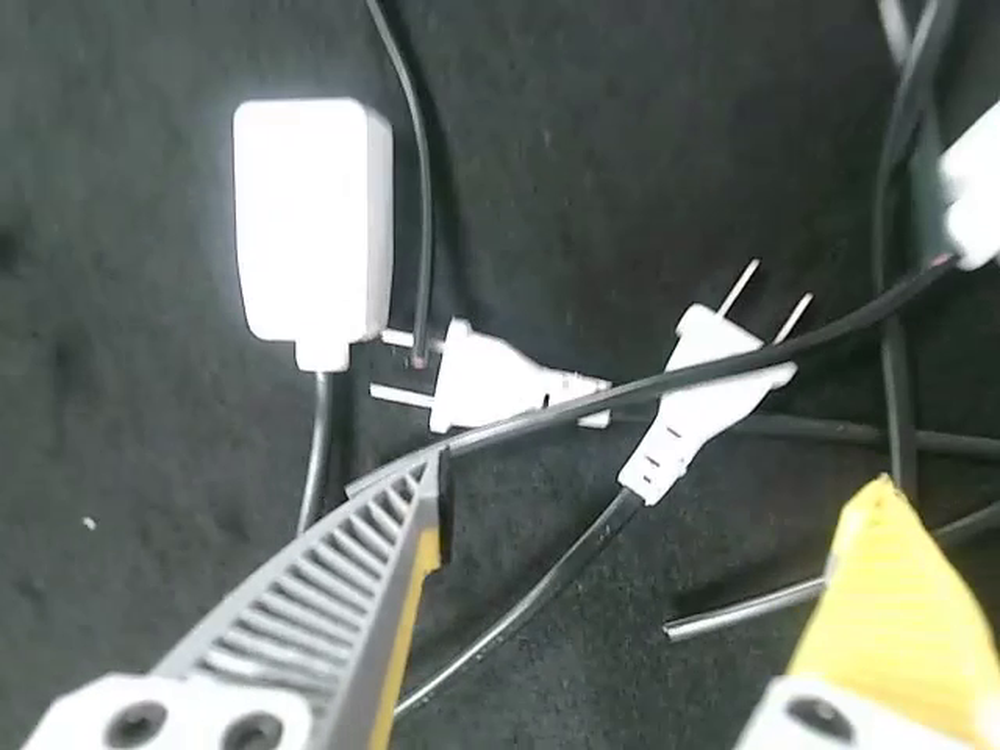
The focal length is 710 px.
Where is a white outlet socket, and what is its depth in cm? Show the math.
Pixel: (314, 219)
Edges: (313, 99), (313, 371)
Size in the image = 371 − 99 = 272 px
True size ≈ 5.7 cm
Distance = focal length × true size ÷ size in the image = 710 × 5.7 ÷ 272 = 14.9 cm
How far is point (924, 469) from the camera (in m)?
0.148
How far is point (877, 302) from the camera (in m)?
0.147
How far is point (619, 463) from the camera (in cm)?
16.0
